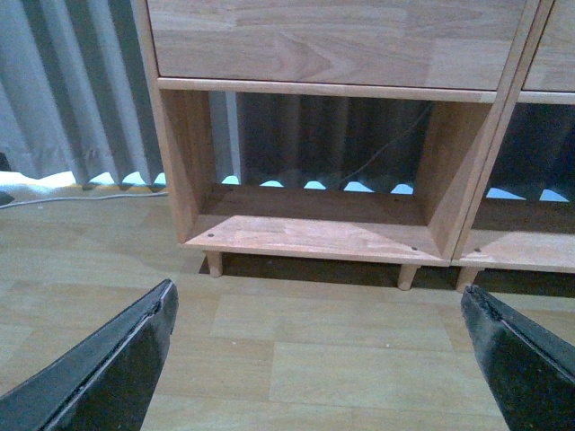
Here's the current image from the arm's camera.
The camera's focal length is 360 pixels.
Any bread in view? No
